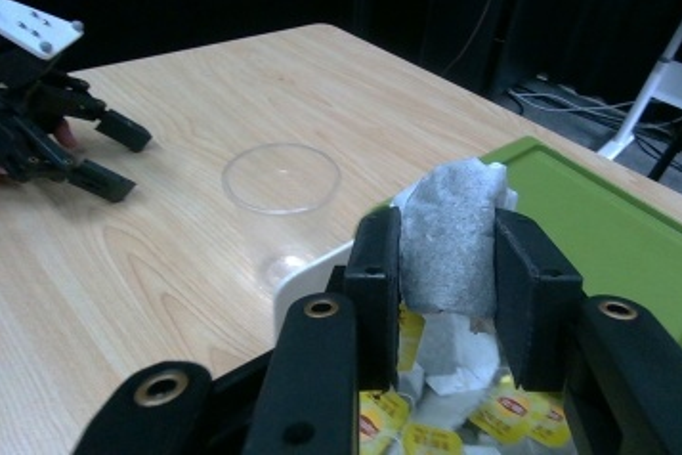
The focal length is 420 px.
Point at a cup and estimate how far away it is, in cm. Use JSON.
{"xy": [283, 174], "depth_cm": 29.2}
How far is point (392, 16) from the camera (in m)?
1.630
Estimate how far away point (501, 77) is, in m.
1.720
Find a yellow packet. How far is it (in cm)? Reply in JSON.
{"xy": [432, 434], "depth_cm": 16.9}
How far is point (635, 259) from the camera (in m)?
0.219
